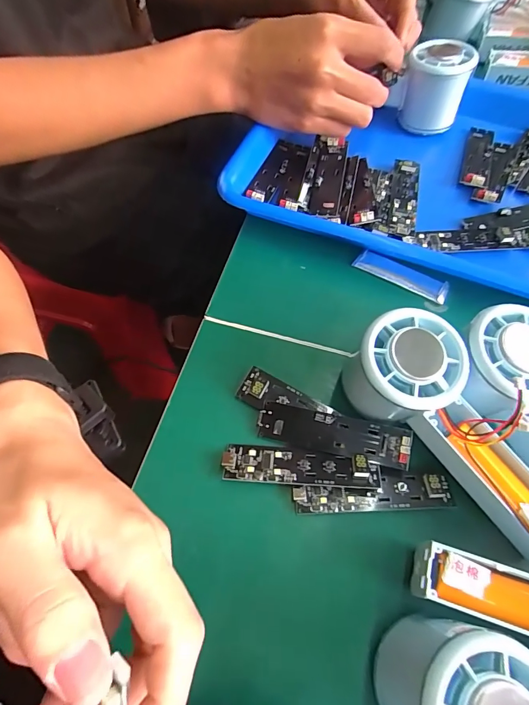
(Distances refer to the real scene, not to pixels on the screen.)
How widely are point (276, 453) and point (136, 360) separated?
44.5 cm

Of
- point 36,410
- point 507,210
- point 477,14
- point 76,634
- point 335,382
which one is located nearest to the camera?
point 76,634

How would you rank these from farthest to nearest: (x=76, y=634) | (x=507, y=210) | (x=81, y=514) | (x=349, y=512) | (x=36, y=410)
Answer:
1. (x=507, y=210)
2. (x=349, y=512)
3. (x=36, y=410)
4. (x=81, y=514)
5. (x=76, y=634)

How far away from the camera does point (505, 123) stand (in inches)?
15.42

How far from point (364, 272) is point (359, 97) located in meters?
0.15

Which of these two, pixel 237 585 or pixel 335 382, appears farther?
pixel 335 382

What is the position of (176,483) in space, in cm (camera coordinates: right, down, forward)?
(-5.2, 7.8, 23.2)

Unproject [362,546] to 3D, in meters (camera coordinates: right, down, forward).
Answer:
(0.055, 0.110, 0.220)

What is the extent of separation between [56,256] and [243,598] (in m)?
0.42

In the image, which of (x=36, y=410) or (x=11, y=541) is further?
(x=36, y=410)

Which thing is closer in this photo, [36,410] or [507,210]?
[36,410]

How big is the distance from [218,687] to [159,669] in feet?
0.26

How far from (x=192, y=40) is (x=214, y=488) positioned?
340 millimetres

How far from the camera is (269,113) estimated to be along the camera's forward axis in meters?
0.33

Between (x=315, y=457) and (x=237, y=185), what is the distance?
228 millimetres

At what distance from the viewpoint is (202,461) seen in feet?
0.78

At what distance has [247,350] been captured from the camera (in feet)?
0.92

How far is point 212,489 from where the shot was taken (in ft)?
0.76

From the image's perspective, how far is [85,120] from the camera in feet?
1.03

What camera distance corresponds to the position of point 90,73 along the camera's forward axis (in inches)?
11.74

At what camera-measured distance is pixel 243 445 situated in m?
0.24

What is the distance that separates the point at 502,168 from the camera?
0.35 m

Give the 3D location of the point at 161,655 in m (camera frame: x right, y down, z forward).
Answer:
(-0.036, 0.104, 0.134)
